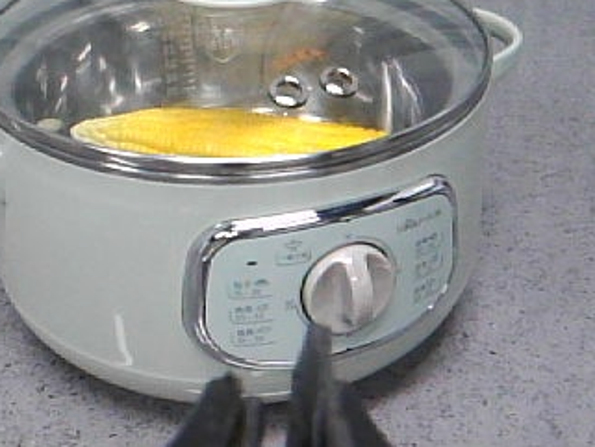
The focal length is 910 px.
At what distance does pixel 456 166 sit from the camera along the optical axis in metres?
0.377

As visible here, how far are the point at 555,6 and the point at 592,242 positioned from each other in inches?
14.84

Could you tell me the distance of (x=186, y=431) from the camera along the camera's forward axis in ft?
0.344

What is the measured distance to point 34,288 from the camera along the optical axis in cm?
39.3

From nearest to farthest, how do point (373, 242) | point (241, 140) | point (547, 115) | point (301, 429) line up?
point (301, 429) → point (373, 242) → point (241, 140) → point (547, 115)

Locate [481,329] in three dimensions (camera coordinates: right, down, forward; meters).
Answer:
(0.094, 0.054, 0.466)

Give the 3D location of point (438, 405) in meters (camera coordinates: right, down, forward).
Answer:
(0.065, 0.084, 0.421)

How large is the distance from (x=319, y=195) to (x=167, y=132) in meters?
0.141

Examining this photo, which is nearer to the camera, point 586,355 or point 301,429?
point 301,429

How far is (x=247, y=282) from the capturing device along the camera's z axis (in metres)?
0.344

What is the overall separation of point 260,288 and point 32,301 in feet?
0.380

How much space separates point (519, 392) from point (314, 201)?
160 millimetres

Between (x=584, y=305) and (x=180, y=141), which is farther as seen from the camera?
(x=584, y=305)

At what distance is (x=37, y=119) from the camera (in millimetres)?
406

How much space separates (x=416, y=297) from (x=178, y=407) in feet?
0.404

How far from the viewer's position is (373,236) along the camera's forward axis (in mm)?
350

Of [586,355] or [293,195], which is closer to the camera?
[293,195]

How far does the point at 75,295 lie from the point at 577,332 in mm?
252

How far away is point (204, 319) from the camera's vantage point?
1.160ft

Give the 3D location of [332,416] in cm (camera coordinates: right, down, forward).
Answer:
(0.4, 2.2, 10.5)

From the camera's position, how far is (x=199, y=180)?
1.082 feet

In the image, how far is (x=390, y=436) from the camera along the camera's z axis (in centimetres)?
40.5

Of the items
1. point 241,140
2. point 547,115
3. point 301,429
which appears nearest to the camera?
point 301,429
